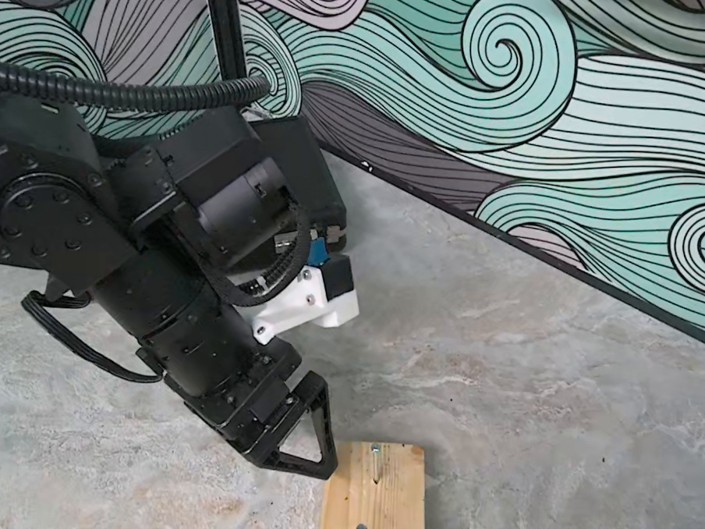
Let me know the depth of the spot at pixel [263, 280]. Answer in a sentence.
I'd say 325 millimeters.
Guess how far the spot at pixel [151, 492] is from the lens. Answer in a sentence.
I'd estimate 429 millimeters.
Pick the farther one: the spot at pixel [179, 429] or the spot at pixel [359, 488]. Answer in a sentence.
The spot at pixel [179, 429] is farther.
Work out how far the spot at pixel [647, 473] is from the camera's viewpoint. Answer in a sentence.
I'd estimate 451 millimeters.
